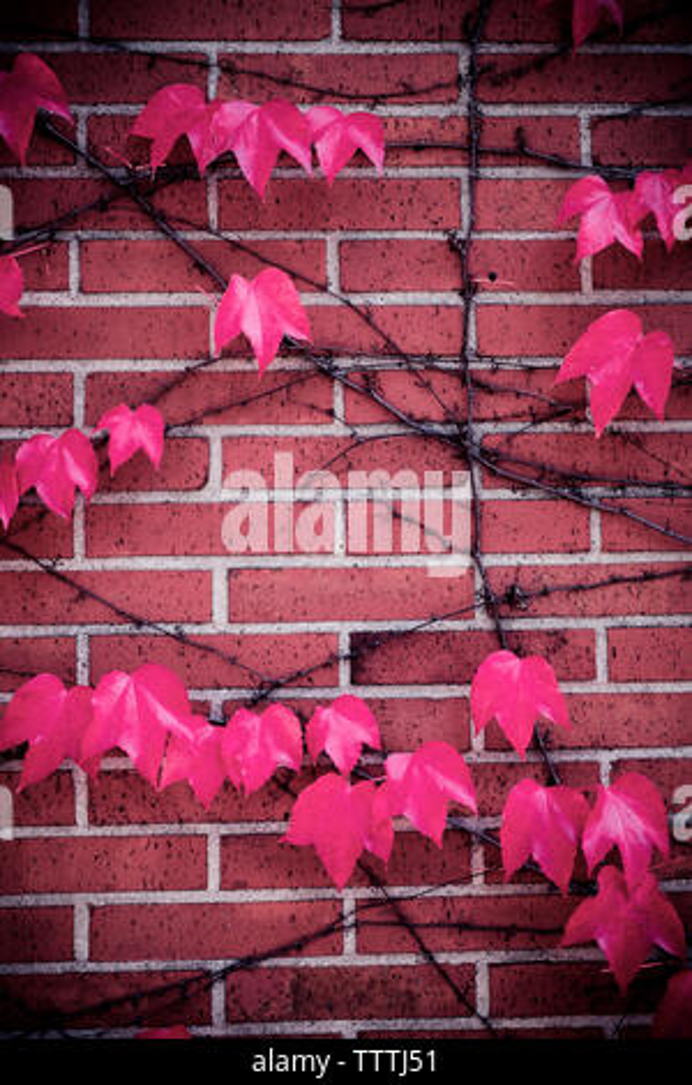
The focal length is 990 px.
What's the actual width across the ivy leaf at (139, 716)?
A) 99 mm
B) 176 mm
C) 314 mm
A
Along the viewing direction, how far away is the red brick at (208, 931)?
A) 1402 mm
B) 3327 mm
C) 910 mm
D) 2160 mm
C
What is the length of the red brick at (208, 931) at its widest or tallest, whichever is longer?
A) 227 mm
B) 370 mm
A
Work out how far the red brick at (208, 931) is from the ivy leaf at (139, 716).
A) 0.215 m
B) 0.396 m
A
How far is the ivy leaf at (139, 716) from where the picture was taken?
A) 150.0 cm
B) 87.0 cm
B
